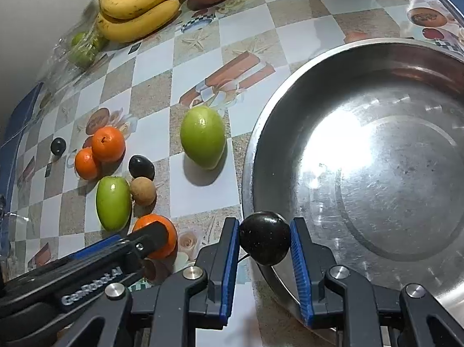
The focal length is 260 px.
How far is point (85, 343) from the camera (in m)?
0.042
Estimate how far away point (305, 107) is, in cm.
19.7
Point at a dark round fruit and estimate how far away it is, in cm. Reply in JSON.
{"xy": [263, 231], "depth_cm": 11.2}
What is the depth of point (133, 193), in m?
0.207
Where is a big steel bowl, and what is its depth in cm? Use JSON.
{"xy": [409, 165], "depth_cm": 17.1}
